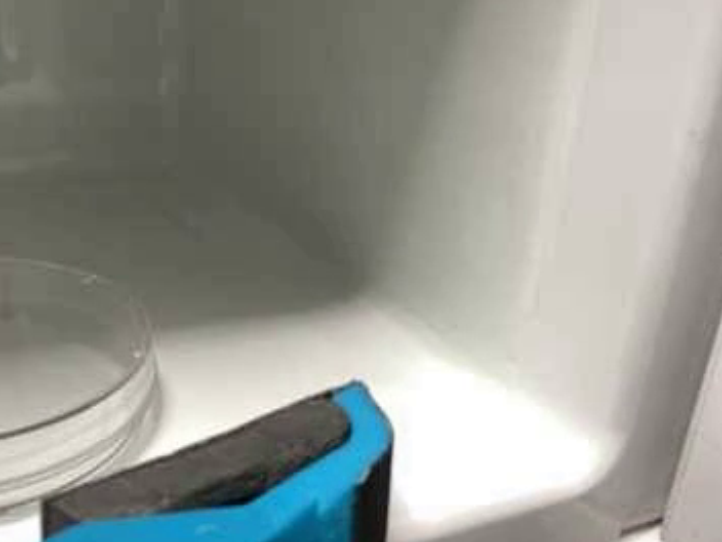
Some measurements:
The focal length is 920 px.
the spot at column 433, row 48 to the spot at column 616, row 167 depth separation (cm) = 5
the spot at column 128, row 68 ↔ the spot at column 616, row 167 distance (cm) = 28
the spot at column 128, row 68-the spot at column 581, row 185 closer to camera = spot at column 581, row 185
